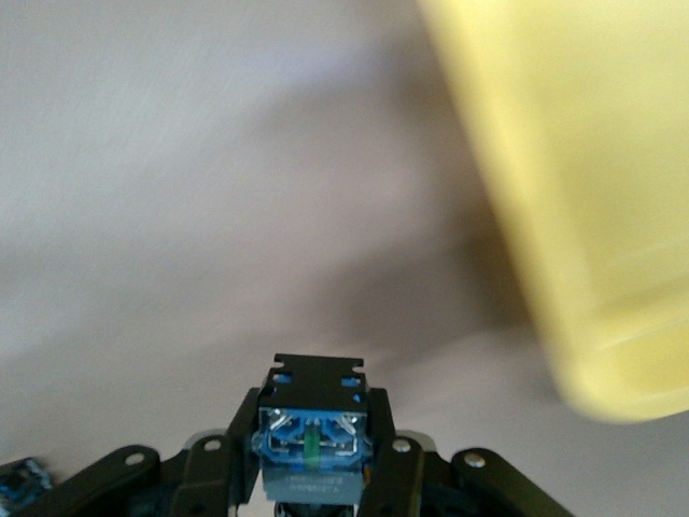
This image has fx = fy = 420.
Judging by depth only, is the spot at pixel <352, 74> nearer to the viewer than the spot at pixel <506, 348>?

yes

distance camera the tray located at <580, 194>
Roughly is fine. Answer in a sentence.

I'd say 0.18 meters.

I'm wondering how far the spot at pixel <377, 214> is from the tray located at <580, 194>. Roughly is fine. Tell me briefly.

Roughly 0.09 meters in a straight line.

